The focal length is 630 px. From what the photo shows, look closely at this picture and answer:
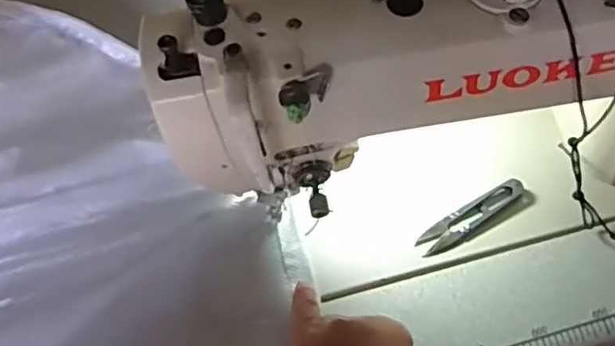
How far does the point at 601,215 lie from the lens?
1.645ft

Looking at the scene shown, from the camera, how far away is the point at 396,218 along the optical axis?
53.7cm

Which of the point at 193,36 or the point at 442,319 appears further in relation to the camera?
the point at 442,319

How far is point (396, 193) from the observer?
0.549 meters

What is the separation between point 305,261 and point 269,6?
0.749ft

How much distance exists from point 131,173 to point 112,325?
0.406ft

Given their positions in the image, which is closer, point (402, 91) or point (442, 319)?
point (402, 91)

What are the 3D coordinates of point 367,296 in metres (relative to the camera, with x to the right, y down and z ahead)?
(0.050, 0.097, 0.507)

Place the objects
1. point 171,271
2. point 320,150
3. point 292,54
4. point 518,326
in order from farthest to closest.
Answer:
1. point 171,271
2. point 518,326
3. point 320,150
4. point 292,54

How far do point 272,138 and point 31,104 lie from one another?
293 mm

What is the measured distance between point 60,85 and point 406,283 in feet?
1.134

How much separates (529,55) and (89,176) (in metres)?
0.369

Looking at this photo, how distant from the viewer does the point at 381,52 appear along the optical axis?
35.1 cm

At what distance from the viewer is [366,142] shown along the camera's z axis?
57.8 cm

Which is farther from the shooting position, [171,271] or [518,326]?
[171,271]

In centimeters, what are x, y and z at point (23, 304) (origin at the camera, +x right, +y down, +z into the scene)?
(-19.6, 9.2, 50.9)

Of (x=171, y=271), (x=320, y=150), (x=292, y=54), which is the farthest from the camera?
(x=171, y=271)

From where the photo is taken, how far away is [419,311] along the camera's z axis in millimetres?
495

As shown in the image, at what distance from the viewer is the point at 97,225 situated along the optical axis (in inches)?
21.64

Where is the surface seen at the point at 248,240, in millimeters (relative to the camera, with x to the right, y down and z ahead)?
(-43, 53, 538)

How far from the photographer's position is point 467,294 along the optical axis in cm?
49.6

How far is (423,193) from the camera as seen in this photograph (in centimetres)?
54.4

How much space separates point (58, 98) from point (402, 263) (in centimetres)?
32.9
